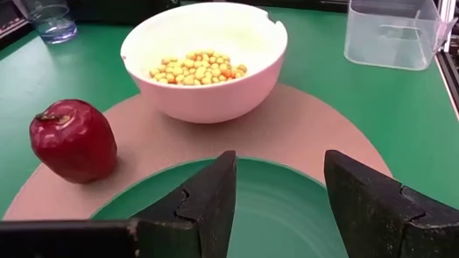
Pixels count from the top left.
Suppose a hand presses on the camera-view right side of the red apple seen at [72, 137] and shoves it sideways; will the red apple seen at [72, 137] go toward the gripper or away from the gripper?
Away from the gripper
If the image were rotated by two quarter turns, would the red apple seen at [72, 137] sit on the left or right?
Right
